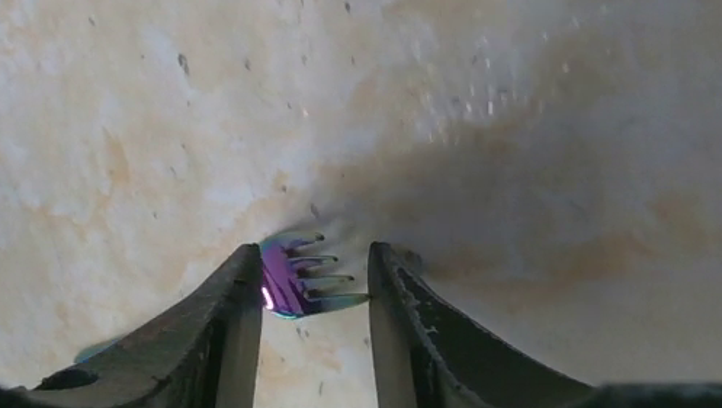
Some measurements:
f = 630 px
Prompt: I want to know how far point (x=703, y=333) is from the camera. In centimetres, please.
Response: 11 centimetres

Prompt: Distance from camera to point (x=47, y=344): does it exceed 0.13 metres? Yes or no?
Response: Yes

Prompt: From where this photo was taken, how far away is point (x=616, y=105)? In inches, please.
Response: 4 inches

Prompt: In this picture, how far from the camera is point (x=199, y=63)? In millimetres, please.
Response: 167 millimetres

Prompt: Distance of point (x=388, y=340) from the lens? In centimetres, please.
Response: 11 centimetres

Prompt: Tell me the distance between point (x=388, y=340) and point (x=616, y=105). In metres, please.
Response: 0.06 metres

